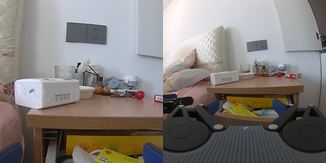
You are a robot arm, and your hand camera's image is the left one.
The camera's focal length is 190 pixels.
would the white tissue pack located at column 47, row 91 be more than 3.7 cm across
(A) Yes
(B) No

A

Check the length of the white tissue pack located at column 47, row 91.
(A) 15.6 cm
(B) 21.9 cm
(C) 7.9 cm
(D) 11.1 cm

A

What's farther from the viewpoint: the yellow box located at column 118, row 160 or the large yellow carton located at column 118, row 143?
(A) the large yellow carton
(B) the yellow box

A

